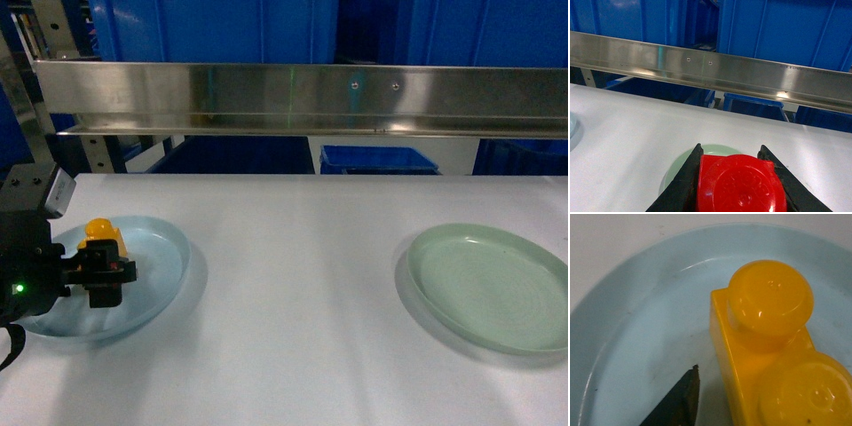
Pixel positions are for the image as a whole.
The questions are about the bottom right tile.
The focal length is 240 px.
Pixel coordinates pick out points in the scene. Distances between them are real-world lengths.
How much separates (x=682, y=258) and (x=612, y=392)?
0.241 feet

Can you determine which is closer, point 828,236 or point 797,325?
point 797,325

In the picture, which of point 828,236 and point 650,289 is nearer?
point 650,289

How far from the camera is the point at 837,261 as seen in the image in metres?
0.131

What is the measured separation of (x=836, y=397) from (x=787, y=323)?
2.4 centimetres

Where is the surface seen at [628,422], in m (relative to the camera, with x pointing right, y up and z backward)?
(-0.034, -0.043, -0.104)

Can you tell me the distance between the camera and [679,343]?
4.73 inches

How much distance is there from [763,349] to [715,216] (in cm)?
12.0

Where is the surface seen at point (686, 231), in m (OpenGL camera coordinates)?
(-0.013, 0.047, -0.131)

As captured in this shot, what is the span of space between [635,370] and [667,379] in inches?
0.61

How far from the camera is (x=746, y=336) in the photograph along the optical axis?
75mm

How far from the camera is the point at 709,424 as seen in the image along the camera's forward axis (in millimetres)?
103

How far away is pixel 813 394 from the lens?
0.059 m

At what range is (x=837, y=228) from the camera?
166 millimetres

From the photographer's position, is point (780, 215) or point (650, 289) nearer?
point (650, 289)

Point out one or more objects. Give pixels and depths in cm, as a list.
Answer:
- orange-yellow two-stud block (776,367): 6.8 cm
- pale blue plate (629,355): 11.6 cm

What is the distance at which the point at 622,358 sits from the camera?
0.378 ft

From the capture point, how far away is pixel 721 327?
0.284ft
